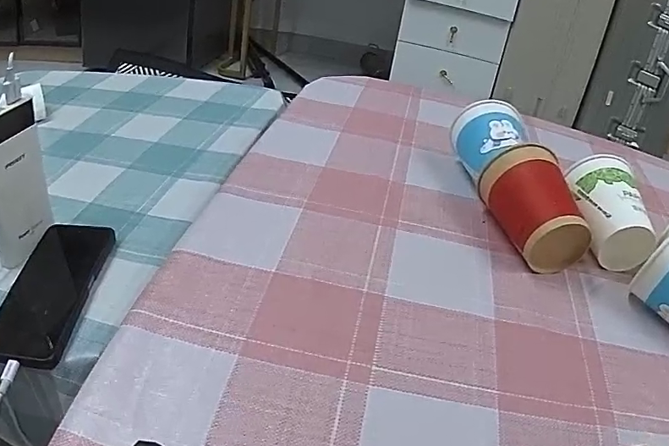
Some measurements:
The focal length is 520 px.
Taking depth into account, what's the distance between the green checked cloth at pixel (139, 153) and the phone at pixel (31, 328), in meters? about 0.310 m
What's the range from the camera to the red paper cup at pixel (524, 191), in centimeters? about 37.2 cm
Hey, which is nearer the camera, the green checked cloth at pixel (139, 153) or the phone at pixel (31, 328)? the phone
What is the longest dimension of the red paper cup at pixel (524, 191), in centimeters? about 9.9 cm
